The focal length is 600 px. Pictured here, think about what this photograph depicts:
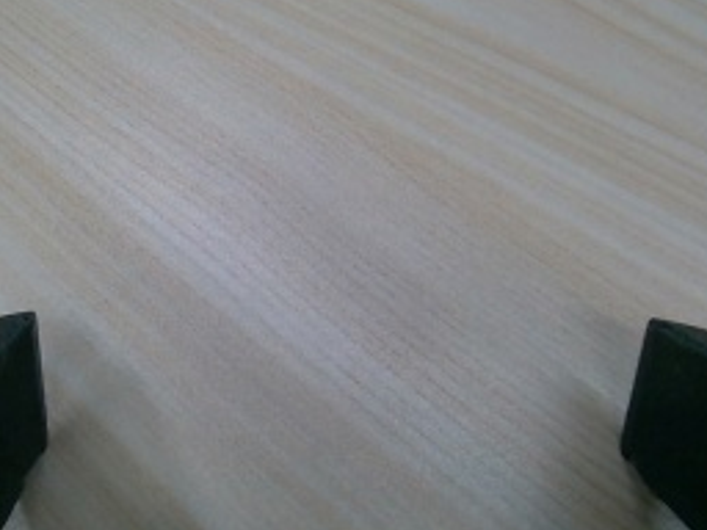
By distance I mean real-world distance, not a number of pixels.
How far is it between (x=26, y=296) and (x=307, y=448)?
0.059 m

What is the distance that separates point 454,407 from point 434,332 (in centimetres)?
1.4

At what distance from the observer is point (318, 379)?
0.104m

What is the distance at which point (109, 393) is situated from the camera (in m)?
0.098

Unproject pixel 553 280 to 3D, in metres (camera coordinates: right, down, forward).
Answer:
(0.037, 0.003, 0.119)

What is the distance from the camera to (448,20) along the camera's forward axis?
151mm

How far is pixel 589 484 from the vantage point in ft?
0.333

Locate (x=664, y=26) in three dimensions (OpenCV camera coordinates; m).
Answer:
(0.073, -0.057, 0.157)

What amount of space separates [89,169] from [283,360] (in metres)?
0.058

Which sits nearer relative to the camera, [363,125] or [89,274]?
[89,274]

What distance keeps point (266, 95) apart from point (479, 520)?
0.095 meters

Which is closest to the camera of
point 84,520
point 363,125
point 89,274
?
point 84,520

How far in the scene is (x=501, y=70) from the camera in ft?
0.474

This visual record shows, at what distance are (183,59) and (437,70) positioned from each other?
0.058 metres

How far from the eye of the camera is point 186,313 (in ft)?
0.351

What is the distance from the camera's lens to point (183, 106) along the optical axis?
0.130 meters

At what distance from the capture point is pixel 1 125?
0.401 feet

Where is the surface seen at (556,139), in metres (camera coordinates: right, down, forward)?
(0.043, -0.027, 0.136)

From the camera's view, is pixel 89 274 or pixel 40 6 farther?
pixel 40 6

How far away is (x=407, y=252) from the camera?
0.389 ft

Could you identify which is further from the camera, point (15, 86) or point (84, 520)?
point (15, 86)

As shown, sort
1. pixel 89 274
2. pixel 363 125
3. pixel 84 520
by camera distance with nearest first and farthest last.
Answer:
pixel 84 520 → pixel 89 274 → pixel 363 125

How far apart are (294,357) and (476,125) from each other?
67 millimetres
